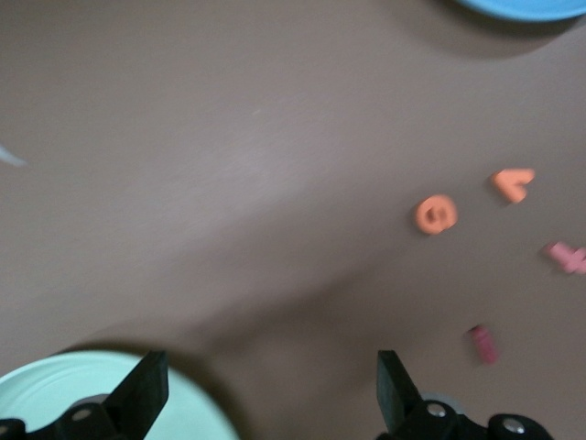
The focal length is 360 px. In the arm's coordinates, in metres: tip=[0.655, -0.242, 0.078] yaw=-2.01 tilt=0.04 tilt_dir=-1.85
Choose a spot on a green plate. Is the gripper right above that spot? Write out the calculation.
Green plate: pixel (39, 390)
Spot straight below the gripper: (276, 303)
Error right in the image ≈ -0.156 m
Error up in the image ≈ -0.049 m
Image right, in the arm's axes = (cos(yaw), sin(yaw)) = (cos(-2.01), sin(-2.01)) = (-0.425, -0.905)
Image up, in the arm's axes = (-sin(yaw), cos(yaw)) = (0.905, -0.425)
Move = error right × image right + error up × image up = -0.156 × (-0.425, -0.905) + (-0.049) × (0.905, -0.425) = (0.022, 0.162) m
Target = tip + move = (0.655, -0.242) + (0.022, 0.162) = (0.677, -0.080) m
Distance to move = √(0.022² + 0.162²) = 0.163 m
Lined up (within 0.02 m)? 0.163 ≥ 0.02, so no
